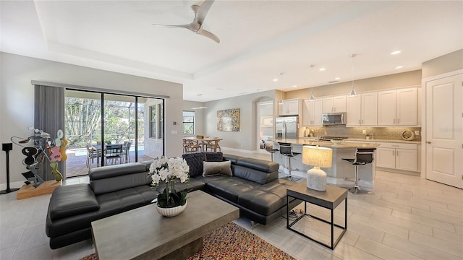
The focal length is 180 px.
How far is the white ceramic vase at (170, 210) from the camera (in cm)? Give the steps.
Edges: (156, 209), (187, 204)
Physical size ≈ 30.4 cm
Apparent size = √((187 - 156)² + (209 - 204)²) = 31 px
Depth = focal length · physical size / apparent size = 180 · 30.4 / 31 = 176.5 cm
